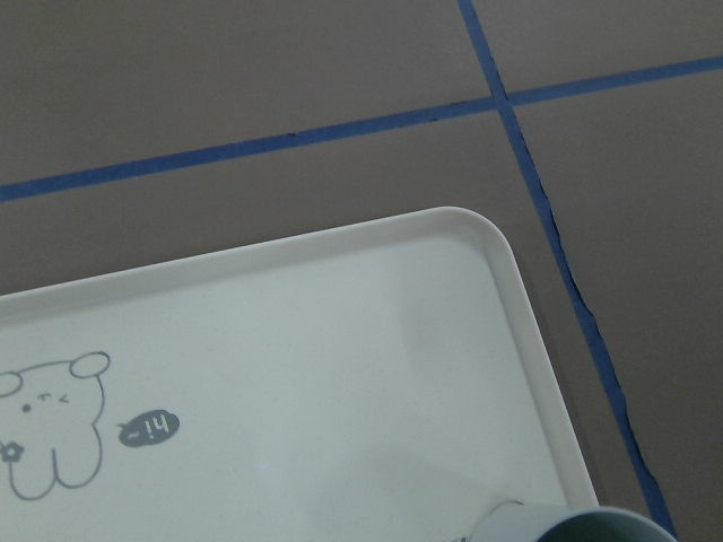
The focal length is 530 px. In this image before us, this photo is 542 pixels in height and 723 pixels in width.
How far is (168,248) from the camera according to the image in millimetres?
286

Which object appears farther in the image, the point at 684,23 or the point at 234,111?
the point at 684,23

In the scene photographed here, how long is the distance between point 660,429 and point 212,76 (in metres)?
0.326

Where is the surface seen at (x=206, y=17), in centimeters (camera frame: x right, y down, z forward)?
(-9.8, -16.2, 33.1)

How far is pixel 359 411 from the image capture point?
0.270 meters

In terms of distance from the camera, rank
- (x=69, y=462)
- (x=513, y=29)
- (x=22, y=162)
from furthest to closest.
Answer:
(x=513, y=29), (x=22, y=162), (x=69, y=462)

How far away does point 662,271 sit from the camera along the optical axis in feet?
1.014

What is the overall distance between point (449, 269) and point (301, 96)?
13.9 cm

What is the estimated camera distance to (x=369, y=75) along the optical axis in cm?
32.9

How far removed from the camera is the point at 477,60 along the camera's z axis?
340 millimetres

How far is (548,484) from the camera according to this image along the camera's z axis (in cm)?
26.6

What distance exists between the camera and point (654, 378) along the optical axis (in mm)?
290

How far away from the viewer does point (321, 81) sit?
1.066 ft

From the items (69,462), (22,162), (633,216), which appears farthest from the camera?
(633,216)

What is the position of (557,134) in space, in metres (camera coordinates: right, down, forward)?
(0.122, -0.087, 0.329)

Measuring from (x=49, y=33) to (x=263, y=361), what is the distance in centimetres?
24.2

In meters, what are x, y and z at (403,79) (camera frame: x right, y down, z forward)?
(0.026, -0.123, 0.331)

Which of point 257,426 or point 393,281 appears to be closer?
point 257,426

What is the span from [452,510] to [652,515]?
10.6cm

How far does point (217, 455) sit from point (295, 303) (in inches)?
3.35

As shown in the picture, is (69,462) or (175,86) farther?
(175,86)

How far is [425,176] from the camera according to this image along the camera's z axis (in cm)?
31.3

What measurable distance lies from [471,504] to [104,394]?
7.49 inches
